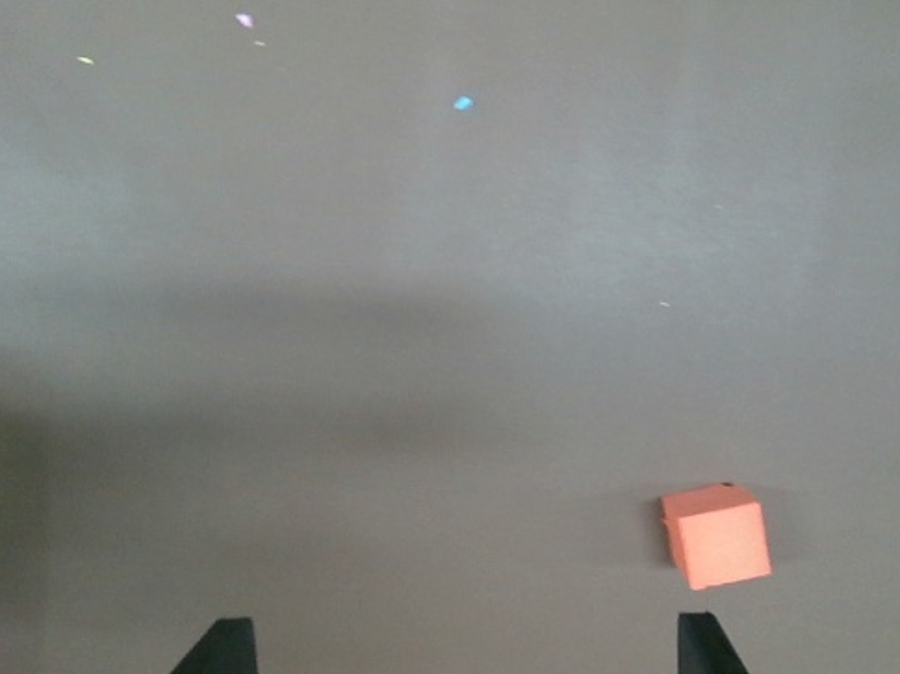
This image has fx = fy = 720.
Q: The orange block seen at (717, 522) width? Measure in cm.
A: 7.1 cm.
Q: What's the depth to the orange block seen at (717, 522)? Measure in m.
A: 0.540 m.
